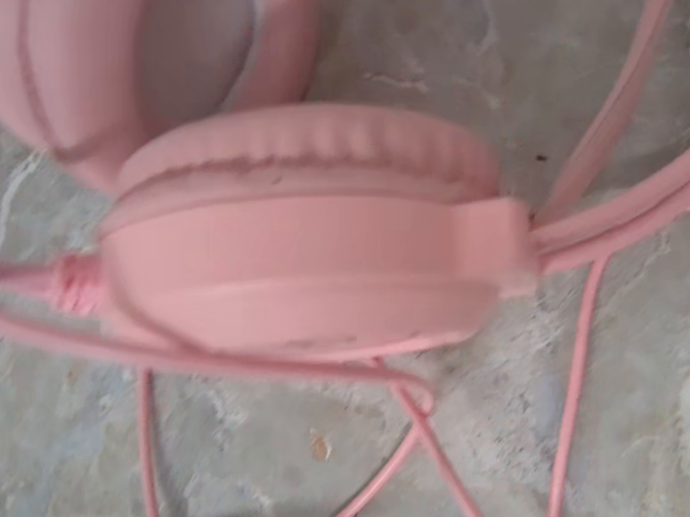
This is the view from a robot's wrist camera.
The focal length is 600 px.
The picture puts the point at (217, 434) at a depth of 25.3 centimetres.
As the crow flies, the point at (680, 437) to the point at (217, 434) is 17.3 centimetres.
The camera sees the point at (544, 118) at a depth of 18.9 centimetres.
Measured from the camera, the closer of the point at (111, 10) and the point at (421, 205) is the point at (421, 205).
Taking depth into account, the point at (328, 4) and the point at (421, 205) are 13.4 centimetres apart.
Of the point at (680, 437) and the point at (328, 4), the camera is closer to the point at (680, 437).
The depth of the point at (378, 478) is 21.4 centimetres.
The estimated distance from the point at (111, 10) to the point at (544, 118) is 12.2 centimetres.
